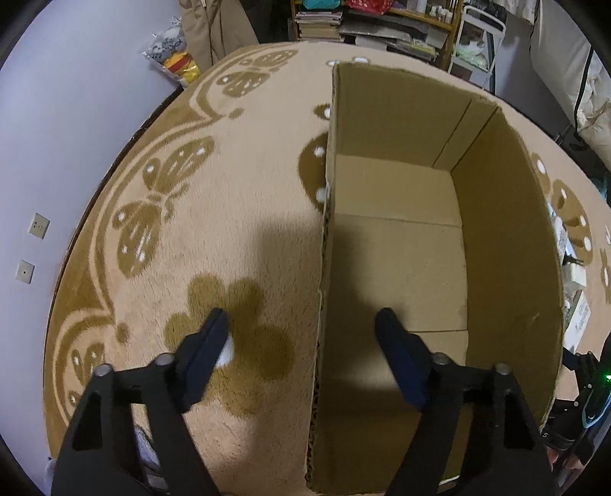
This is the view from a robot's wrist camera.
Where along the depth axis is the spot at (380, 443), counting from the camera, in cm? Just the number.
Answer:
13.8
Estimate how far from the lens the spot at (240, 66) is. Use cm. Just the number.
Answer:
34.2
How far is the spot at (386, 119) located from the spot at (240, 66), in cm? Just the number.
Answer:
35.5
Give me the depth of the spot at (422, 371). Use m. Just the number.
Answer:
0.064
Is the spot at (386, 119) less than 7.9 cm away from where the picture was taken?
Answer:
nope
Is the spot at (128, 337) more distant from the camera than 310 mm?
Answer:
nope
